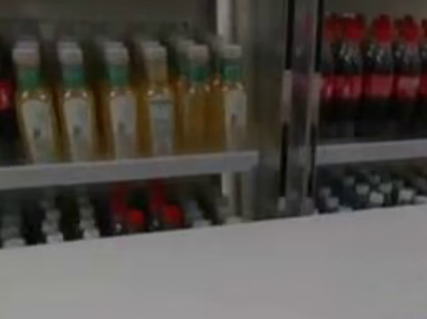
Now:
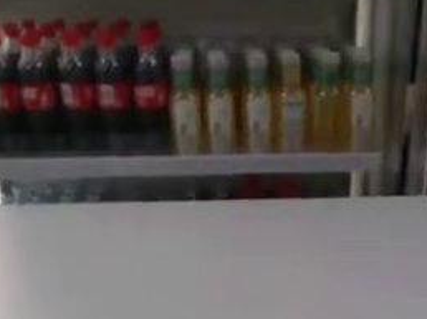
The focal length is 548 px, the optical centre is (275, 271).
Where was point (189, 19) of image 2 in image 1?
[26, 2]
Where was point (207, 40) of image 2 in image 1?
[54, 30]
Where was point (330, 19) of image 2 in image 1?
[190, 8]
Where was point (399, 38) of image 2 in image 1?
[270, 32]
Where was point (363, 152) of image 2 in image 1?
[239, 152]
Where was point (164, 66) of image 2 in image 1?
[5, 61]
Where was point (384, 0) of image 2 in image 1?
out of view
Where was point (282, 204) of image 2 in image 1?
[183, 234]
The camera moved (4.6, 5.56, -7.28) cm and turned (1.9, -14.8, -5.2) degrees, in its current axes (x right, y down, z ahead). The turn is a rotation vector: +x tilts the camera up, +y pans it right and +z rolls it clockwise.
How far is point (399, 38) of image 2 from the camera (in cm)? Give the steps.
Match in image 1: (270, 32)
Lens distortion: small
Corrected for the turn = (270, 32) rotated by (-1.9, 14.8, 5.2) degrees = (435, 52)
Parallax in x = 435 - 399 = 36 px
Pixels from centre = 435 - 275 = 160 px
Depth = (focal length * move right - pixels from centre * move ahead) / parallax = (548 * 4.6 - 160 * (-7.28)) / 36 = (2520.8 - (-1164.8)) / 36 = 3685.6 / 36 = 102.4 cm
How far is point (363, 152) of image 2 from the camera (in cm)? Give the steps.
Match in image 1: (239, 152)
Lens distortion: small
Corrected for the turn = (239, 152) rotated by (-1.9, 14.8, 5.2) degrees = (392, 173)
Parallax in x = 392 - 363 = 29 px
Pixels from centre = 392 - 275 = 117 px
Depth = (focal length * move right - pixels from centre * move ahead) / parallax = (548 * 4.6 - 117 * (-7.28)) / 29 = (2520.8 - (-851.76)) / 29 = 3372.56 / 29 = 116.3 cm
